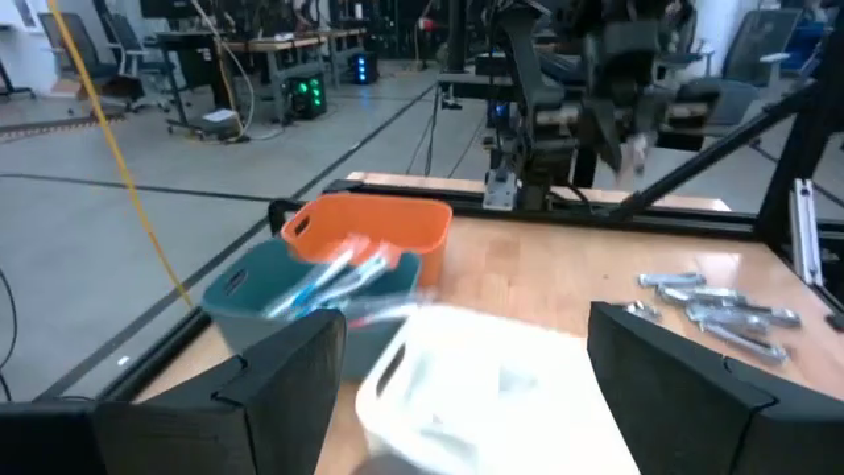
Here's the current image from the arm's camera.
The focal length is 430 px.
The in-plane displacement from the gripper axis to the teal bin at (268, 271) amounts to 19.7 cm left and 14.9 cm down.
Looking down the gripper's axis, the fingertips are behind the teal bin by 36.5 cm.
